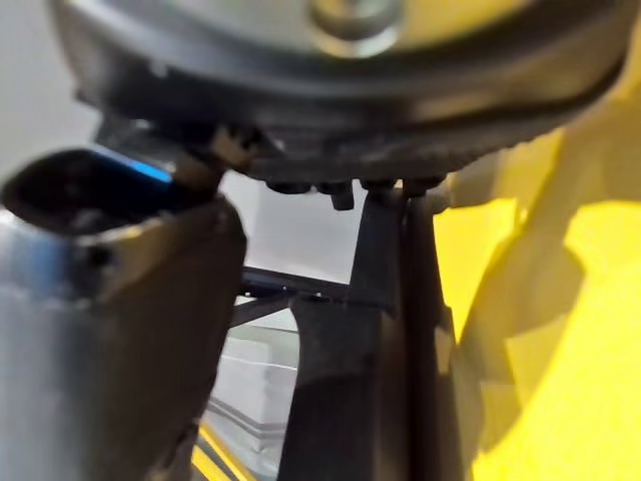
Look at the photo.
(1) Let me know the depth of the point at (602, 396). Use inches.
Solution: 3.0
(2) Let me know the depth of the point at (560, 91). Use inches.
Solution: 2.2
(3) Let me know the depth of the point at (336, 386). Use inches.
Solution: 2.9
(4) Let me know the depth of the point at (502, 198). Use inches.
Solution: 4.2
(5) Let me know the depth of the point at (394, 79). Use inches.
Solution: 2.0
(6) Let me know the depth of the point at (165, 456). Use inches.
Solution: 2.4
